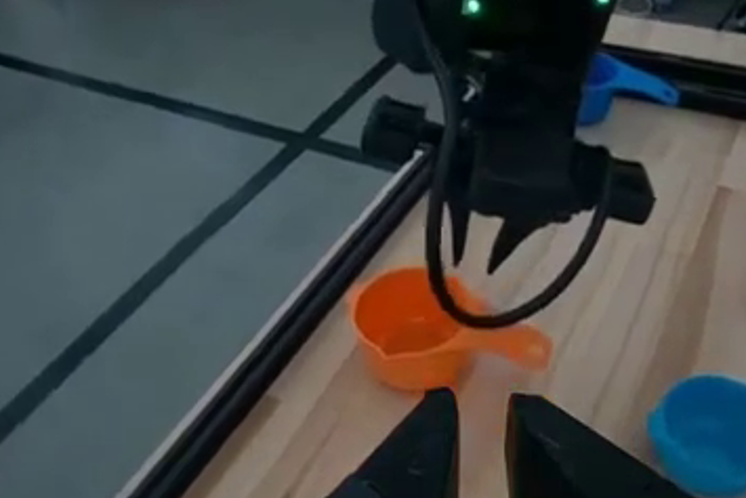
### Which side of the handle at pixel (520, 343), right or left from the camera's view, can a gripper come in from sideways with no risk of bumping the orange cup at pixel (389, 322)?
right

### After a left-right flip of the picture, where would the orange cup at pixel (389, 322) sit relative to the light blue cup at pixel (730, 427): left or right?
right

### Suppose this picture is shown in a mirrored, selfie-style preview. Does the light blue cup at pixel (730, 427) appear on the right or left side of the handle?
left

